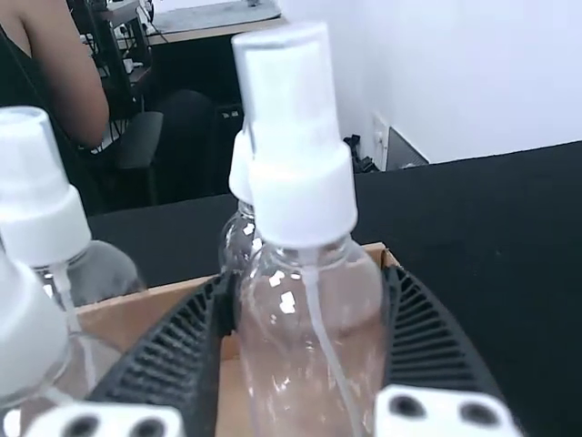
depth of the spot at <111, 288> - 13.0 centimetres
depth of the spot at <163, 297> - 19.1 centimetres
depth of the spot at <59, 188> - 11.2 centimetres
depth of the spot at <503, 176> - 31.8 centimetres
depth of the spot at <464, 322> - 21.6 centimetres
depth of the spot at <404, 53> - 114.0 centimetres
